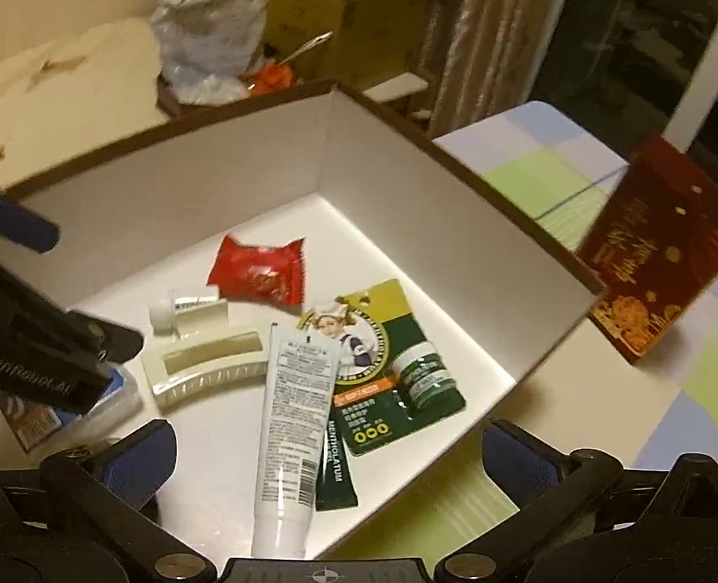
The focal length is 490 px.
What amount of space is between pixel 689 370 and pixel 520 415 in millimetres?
207

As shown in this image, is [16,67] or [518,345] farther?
[16,67]

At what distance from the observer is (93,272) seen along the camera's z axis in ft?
0.965

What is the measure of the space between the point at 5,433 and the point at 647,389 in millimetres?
476

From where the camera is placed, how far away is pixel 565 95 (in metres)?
1.892

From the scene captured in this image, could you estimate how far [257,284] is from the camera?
0.327 metres

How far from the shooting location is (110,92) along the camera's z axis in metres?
0.975

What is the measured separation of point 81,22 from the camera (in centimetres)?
112.8

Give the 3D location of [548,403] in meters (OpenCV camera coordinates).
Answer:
(0.140, 0.082, 0.336)

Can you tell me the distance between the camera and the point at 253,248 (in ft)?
1.096

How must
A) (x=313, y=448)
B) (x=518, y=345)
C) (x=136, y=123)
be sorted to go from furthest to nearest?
(x=136, y=123) → (x=518, y=345) → (x=313, y=448)

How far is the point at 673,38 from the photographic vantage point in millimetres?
1327

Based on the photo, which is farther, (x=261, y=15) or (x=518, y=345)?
(x=261, y=15)

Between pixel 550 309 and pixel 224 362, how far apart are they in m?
0.201

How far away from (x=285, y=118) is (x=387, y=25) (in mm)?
963

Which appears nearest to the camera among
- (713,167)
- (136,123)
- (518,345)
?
(518,345)

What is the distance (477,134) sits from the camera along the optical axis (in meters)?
0.539

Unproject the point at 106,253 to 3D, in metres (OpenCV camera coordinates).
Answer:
(-0.164, -0.026, 0.292)

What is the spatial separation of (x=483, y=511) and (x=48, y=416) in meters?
0.264

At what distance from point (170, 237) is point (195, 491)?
174mm

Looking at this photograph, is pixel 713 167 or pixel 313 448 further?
pixel 713 167

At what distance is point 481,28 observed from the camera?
1396 mm

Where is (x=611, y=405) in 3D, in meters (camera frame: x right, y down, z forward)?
(0.200, 0.089, 0.344)
